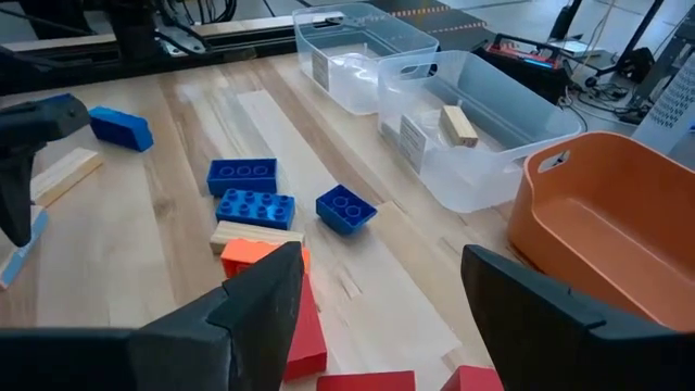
Input: For 'the gripper does not have the orange studded block at (x=242, y=253) on its ___ side' to be inaccurate in the camera view, which word goes in the blank, left or right?
Output: left
Input: Which half of the picture would contain the orange studded block at (x=242, y=253), right or left, after a flip that keeps the left and right edges where they are?
Output: left
